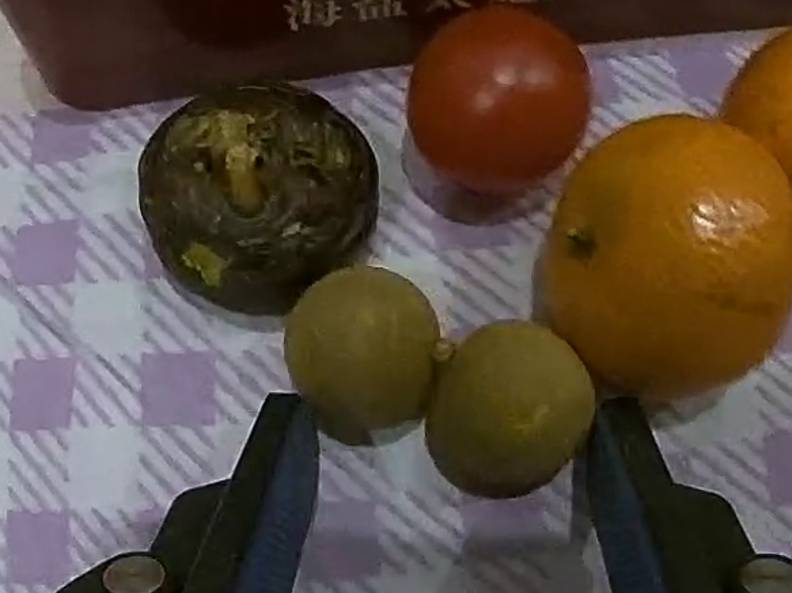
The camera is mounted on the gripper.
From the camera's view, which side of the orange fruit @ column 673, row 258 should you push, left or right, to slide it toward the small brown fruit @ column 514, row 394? right
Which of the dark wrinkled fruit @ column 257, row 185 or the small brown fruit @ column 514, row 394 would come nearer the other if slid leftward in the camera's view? the small brown fruit
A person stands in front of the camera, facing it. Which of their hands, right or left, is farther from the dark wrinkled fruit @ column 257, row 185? left
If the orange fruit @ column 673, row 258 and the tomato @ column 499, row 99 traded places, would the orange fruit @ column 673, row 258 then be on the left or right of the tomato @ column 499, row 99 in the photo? left
